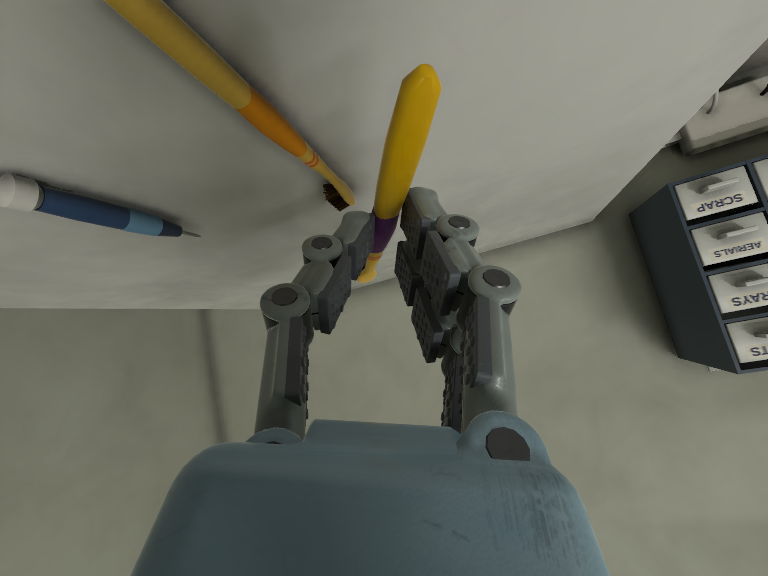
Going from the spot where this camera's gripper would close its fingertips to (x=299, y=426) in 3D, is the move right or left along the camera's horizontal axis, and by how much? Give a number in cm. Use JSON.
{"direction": "left", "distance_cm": 2.1}

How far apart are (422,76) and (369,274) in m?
0.16

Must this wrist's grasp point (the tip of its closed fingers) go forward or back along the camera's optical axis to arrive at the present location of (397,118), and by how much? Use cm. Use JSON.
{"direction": "back", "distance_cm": 5.7}

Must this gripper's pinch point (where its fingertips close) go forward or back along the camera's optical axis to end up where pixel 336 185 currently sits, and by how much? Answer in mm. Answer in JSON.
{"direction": "forward", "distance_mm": 67}

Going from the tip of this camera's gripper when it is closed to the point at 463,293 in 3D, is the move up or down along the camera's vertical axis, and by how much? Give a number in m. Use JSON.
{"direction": "down", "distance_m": 0.022}

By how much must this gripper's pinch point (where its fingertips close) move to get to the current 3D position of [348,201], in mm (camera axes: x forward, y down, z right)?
(85, -39, -26)

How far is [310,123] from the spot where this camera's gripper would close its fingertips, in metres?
0.07

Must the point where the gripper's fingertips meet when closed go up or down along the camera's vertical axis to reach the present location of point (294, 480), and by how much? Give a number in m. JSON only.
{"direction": "down", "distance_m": 0.050}

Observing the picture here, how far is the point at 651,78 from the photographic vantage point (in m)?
0.19

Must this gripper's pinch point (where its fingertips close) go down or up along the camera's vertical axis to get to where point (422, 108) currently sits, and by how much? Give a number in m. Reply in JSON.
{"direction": "up", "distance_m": 0.025}

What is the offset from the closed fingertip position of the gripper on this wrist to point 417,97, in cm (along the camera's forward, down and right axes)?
(-6.4, -2.5, 0.7)

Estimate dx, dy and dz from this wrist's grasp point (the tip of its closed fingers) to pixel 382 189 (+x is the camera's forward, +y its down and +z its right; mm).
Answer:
(-25, -15, -2)

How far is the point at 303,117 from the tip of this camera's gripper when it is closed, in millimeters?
73

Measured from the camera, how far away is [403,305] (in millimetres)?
640

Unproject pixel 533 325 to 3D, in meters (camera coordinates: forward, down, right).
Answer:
(0.559, 0.064, 0.253)

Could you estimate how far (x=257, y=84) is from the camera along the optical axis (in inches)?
5.24

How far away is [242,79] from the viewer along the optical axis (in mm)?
125

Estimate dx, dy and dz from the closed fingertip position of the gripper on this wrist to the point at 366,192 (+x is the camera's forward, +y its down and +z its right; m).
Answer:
(0.107, -0.052, -0.014)
